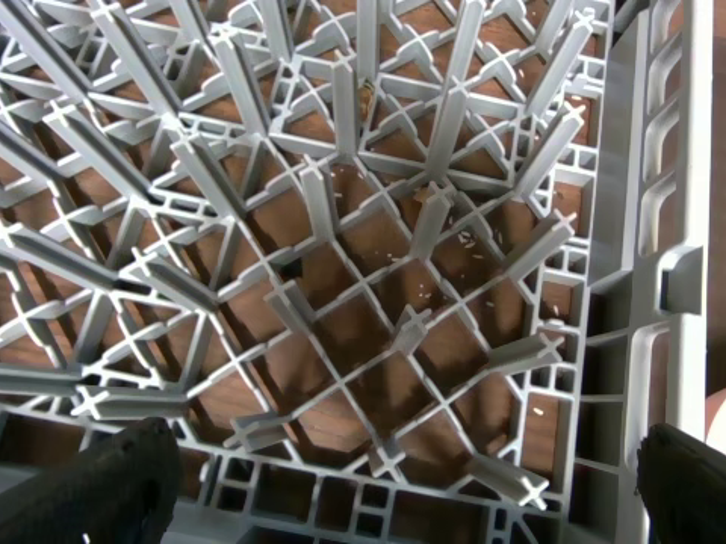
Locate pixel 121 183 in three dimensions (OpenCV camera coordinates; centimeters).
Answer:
(-12.1, -4.5, 26.0)

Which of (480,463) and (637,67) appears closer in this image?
(480,463)

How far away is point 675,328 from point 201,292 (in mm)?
213

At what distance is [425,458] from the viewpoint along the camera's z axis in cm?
25.7

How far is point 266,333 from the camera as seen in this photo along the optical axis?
27.5cm

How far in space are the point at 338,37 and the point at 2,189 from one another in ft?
0.682

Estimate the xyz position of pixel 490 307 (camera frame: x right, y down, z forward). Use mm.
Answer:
(73, 20, 275)

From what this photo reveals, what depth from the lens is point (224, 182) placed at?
244 millimetres

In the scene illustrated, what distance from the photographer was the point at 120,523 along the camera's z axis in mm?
85

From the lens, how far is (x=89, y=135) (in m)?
0.225

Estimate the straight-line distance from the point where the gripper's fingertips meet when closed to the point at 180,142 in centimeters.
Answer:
16.0

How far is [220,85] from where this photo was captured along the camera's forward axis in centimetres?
29.9

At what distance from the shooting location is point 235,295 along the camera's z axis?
0.277m

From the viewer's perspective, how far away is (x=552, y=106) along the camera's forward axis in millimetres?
302

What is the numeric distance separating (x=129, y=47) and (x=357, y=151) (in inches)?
4.75

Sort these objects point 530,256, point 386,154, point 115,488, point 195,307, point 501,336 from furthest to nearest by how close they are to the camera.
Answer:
point 386,154 > point 501,336 > point 195,307 > point 530,256 > point 115,488

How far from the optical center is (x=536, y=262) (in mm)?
235

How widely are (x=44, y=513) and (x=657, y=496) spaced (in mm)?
98

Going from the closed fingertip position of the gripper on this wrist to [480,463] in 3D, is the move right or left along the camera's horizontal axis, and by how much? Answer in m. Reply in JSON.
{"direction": "right", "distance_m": 0.048}

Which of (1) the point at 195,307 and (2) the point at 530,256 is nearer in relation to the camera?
(2) the point at 530,256

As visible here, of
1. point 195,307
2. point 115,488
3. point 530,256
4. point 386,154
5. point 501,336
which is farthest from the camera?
point 386,154

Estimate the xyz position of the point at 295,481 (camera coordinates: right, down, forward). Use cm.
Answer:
(-3.3, 10.6, 25.1)

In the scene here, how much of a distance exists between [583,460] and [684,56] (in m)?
0.201

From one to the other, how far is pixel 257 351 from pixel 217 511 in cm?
7.6

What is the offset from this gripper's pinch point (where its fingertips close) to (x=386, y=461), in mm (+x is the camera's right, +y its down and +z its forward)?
(3, 56, 137)

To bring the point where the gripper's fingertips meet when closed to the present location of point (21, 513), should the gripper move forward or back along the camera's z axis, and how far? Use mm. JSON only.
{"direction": "back", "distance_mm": 30}

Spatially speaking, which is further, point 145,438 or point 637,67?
point 637,67
